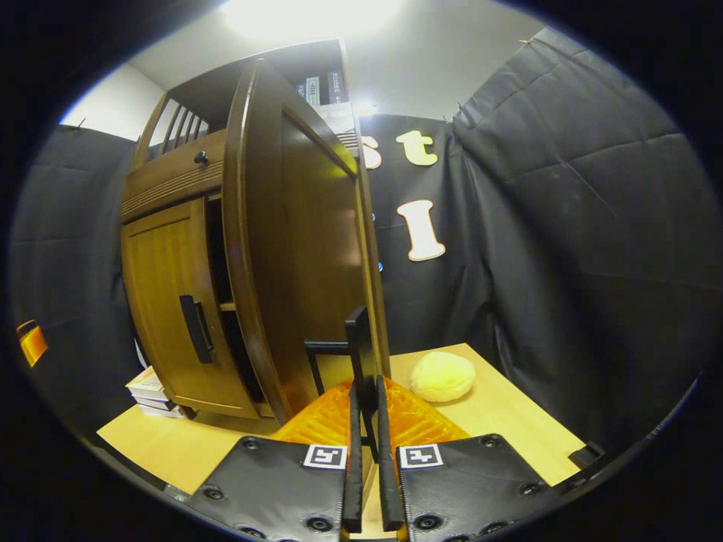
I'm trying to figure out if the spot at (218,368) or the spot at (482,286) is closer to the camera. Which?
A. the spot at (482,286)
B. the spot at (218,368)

B. the spot at (218,368)

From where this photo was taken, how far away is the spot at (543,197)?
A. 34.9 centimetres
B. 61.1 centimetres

B. 61.1 centimetres

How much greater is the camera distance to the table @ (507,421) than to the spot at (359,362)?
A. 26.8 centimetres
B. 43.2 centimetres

A. 26.8 centimetres

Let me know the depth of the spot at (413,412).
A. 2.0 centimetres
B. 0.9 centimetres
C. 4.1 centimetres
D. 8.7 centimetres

D. 8.7 centimetres

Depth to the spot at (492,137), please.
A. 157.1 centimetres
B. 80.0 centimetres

B. 80.0 centimetres

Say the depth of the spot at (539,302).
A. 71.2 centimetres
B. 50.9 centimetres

A. 71.2 centimetres

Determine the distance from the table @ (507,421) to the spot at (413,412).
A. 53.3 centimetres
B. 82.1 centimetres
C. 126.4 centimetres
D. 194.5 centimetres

A. 53.3 centimetres

